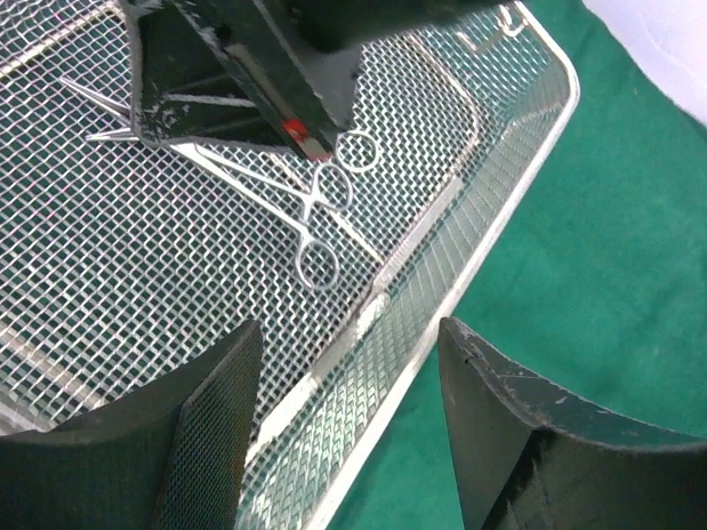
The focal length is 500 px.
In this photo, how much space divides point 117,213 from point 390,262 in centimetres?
15.3

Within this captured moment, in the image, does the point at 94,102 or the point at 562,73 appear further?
the point at 562,73

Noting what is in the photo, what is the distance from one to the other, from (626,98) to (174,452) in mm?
514

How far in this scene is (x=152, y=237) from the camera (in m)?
0.25

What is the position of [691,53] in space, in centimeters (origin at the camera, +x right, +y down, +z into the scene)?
(35.0, -21.9, 50.9)

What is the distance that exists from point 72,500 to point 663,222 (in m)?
0.50

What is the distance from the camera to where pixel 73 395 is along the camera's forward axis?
216mm

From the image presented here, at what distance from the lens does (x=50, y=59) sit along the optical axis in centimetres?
24.3

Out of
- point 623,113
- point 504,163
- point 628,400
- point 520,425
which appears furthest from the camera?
point 623,113

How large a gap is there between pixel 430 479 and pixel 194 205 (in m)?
0.20

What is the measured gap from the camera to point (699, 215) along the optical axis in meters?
0.47

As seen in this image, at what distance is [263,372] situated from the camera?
0.833ft

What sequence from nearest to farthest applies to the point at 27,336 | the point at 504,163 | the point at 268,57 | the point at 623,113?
the point at 268,57 → the point at 27,336 → the point at 504,163 → the point at 623,113

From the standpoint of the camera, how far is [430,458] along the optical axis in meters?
0.29

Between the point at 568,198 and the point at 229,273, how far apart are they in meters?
0.28

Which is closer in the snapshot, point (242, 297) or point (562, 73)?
point (242, 297)

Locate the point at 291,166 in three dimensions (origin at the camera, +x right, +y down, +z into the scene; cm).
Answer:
(-3.6, -5.8, 28.9)

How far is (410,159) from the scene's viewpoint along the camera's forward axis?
332 mm

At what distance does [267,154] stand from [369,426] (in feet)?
0.53

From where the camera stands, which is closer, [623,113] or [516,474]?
[516,474]

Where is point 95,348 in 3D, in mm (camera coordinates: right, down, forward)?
(-119, 39, 224)

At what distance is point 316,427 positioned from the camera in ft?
0.81

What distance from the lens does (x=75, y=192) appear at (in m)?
0.23
